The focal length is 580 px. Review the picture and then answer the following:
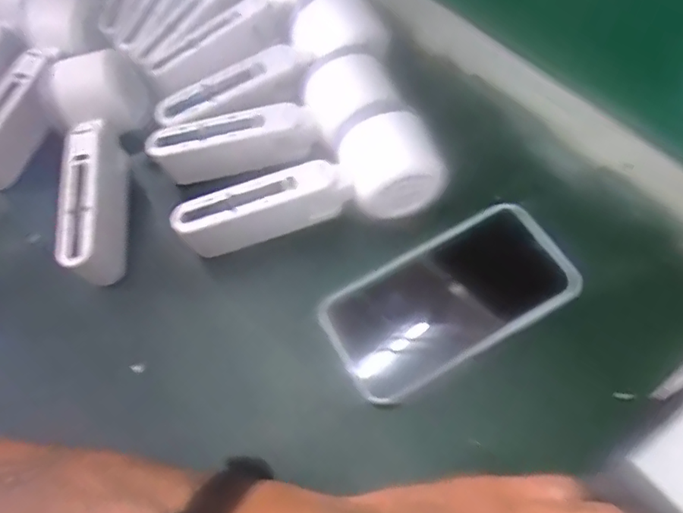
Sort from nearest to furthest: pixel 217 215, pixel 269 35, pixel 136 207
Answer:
pixel 217 215 < pixel 136 207 < pixel 269 35

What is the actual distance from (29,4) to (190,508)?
13.50 inches

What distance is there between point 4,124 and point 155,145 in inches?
4.12

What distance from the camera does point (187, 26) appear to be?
0.410 meters

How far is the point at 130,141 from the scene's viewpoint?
403mm

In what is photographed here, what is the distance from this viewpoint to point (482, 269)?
55.8 centimetres

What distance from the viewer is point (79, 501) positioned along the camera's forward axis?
0.816ft

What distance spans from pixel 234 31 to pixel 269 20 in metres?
0.030

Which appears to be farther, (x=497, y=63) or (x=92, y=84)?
(x=497, y=63)

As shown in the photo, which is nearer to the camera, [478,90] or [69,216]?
[69,216]

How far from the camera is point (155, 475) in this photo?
0.261 metres

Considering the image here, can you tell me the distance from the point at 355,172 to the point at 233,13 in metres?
0.158

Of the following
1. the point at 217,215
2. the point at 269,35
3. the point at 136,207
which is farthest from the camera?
the point at 269,35

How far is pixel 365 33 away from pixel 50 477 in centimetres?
33.2

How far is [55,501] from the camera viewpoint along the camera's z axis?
0.251 m

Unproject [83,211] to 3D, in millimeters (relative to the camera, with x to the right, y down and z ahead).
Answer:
(-155, -27, 347)

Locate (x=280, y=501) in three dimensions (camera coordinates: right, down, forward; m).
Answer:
(-0.027, 0.107, 0.252)

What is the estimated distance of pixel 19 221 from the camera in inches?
15.08

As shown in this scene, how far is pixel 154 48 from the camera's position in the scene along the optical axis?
0.400 m

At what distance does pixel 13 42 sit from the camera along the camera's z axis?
1.293 ft

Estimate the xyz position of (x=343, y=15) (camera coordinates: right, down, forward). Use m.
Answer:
(0.001, -0.164, 0.394)

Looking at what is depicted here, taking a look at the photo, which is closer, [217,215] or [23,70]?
[217,215]

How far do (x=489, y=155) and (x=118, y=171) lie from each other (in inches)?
9.71
